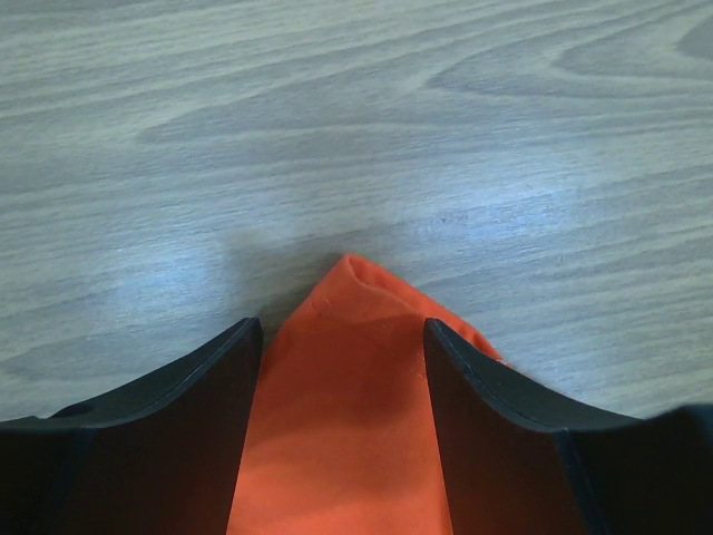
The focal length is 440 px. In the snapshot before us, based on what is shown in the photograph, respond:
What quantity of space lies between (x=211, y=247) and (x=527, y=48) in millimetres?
129

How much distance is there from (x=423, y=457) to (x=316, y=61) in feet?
0.468

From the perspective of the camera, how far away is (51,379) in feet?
0.494

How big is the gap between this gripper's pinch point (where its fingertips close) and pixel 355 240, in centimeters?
3.1

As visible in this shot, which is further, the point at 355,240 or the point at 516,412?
the point at 355,240

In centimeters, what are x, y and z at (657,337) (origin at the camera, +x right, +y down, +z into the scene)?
(11.5, 2.5, 16.6)

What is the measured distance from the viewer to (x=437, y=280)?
15.7 cm

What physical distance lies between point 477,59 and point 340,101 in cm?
4.9

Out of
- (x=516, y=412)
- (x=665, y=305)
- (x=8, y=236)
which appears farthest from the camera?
(x=665, y=305)

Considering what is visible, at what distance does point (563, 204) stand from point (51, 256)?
17.9cm

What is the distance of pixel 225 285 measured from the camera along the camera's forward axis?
0.151 meters

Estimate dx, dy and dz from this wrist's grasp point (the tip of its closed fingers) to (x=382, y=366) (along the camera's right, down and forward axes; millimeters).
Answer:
(14, 14, 2)

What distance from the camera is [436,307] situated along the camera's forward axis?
15.5 cm

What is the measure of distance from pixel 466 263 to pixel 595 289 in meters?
0.051

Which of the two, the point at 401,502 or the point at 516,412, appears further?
the point at 401,502

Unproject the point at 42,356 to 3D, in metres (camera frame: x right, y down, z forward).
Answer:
(-0.110, 0.029, 0.149)

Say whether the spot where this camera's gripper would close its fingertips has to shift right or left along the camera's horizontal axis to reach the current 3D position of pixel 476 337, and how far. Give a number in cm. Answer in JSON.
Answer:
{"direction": "right", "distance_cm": 4.9}

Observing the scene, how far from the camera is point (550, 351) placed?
16.4cm

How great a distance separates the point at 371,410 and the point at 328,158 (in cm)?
8.9

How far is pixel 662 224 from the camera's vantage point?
0.528 ft

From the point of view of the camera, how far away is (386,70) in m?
0.147

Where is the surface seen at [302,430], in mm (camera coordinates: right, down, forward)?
(-20, 56, 153)

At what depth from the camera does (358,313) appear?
144 mm

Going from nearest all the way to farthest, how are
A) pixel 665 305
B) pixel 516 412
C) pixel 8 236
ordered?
pixel 516 412 < pixel 8 236 < pixel 665 305

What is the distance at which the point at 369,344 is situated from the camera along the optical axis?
0.487ft

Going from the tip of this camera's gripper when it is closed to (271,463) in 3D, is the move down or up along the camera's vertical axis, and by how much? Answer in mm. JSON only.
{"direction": "down", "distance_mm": 49}
